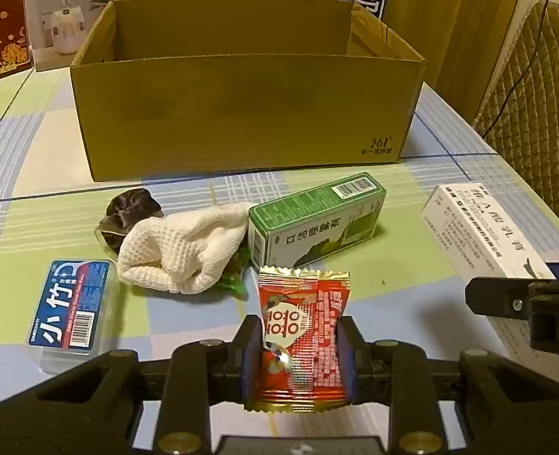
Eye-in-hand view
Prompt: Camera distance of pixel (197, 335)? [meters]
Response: 0.285 m.

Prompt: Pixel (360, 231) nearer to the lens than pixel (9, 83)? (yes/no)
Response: Yes.

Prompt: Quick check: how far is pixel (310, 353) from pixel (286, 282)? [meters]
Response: 0.032 m.

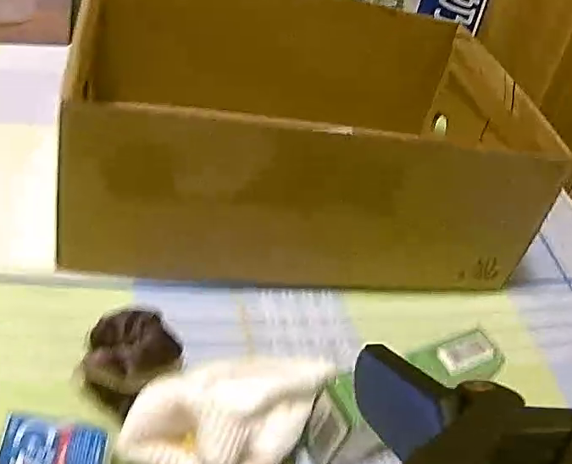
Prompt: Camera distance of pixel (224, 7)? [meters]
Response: 0.498 m.

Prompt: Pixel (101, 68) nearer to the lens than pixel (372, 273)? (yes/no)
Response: No.

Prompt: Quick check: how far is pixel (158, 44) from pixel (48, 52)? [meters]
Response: 0.153 m.

